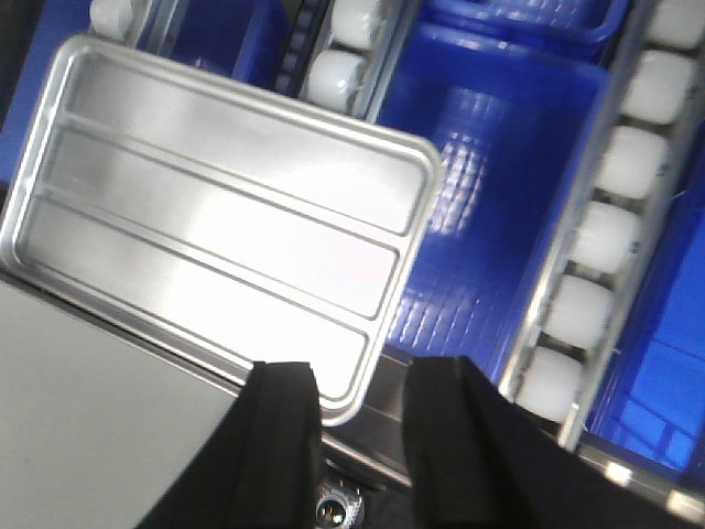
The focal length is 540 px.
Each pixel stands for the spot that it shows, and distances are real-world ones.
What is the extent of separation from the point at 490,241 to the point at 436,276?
89mm

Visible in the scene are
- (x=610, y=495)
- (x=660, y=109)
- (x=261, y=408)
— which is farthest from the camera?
(x=660, y=109)

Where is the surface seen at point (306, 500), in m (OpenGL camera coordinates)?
(-0.006, -0.036, -0.077)

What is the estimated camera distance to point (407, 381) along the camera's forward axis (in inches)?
4.01

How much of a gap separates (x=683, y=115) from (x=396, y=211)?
136mm

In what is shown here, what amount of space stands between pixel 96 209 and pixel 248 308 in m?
0.100

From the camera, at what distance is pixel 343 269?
10.39 inches

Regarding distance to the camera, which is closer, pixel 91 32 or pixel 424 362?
pixel 424 362

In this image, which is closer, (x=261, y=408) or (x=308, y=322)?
(x=261, y=408)

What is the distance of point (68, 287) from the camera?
0.964ft

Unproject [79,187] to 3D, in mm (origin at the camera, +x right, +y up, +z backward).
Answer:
(-146, 32, -294)

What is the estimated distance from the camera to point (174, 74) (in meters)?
0.283

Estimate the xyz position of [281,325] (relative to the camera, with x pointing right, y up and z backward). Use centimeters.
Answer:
(-3.4, -3.9, -26.8)

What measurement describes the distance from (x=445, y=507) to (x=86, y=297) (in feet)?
0.877

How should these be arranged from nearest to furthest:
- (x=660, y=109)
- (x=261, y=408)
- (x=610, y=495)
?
(x=610, y=495) → (x=261, y=408) → (x=660, y=109)

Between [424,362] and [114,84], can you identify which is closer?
[424,362]

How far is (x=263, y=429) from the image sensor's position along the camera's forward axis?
0.284ft

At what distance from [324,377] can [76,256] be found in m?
0.149

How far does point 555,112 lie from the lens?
729mm

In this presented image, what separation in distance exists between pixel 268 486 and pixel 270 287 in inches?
7.79

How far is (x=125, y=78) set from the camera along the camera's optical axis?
11.37 inches

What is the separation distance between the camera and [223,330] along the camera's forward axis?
275 mm

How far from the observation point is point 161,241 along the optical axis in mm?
283
